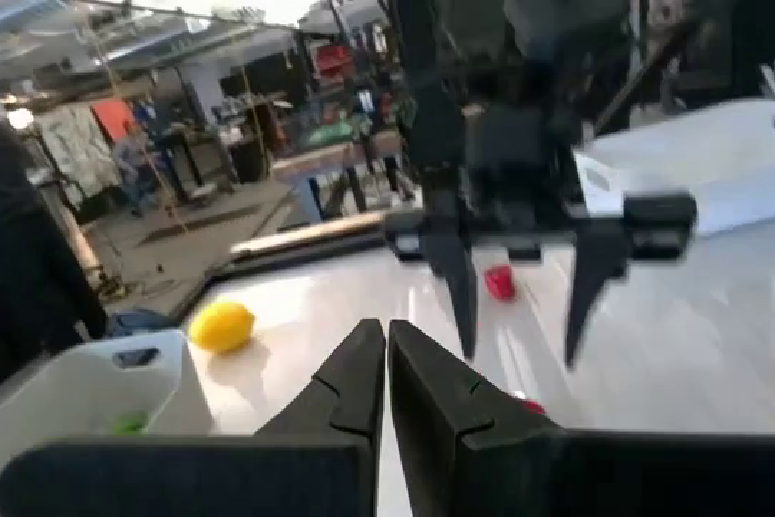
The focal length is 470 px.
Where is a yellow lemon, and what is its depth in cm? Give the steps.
Location: (223, 322)
Endpoints: (201, 347), (243, 306)
Size in the image = sqrt((243 - 201)**2 + (347 - 306)**2) = 59 px
Actual size ~ 6.1 cm
Distance = focal length * actual size / size in the image = 470 * 6.1 / 59 = 48.6 cm
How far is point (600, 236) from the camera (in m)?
0.256
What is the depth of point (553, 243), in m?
0.281
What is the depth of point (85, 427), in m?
0.420
